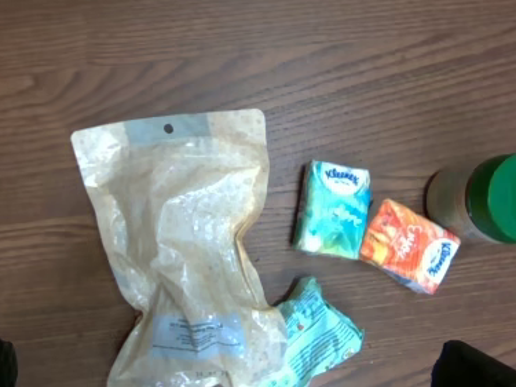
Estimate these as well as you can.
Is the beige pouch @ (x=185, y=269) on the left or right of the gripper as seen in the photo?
left
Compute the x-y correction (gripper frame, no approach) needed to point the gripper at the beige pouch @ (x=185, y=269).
left by 0.026 m and down by 0.119 m
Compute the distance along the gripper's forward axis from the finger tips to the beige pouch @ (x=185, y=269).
~0.204 m
